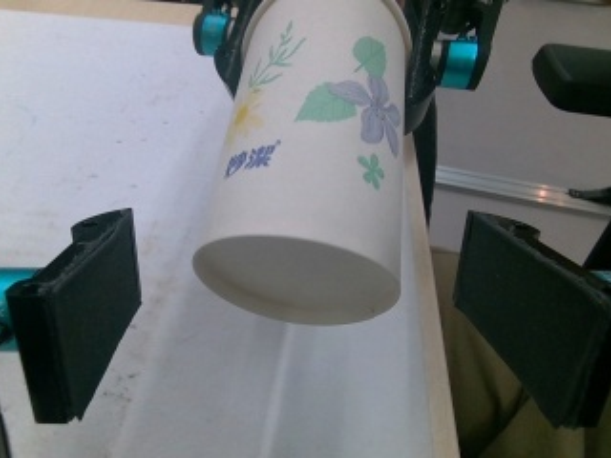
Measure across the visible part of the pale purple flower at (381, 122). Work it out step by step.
True span: about 2.0 cm
Opposite edges: (355, 83), (398, 148)
Span in pixels = sqrt((398 - 355)^2 + (148 - 83)^2) = 78 px
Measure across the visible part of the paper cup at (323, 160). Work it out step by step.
True span: about 4.5 cm
Opposite edges: (222, 156), (402, 164)
Span in pixels = sqrt((402 - 222)^2 + (164 - 156)^2) = 180 px
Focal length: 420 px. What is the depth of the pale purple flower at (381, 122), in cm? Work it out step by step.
Distance from the camera = focal length * true span / span in pixels = 420 * 2.0 / 78 = 10.8 cm
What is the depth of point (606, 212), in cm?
107.7
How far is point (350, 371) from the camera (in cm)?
20.4
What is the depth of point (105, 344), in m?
0.08
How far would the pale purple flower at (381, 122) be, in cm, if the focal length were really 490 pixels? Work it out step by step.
Distance from the camera = focal length * true span / span in pixels = 490 * 2.0 / 78 = 12.6 cm
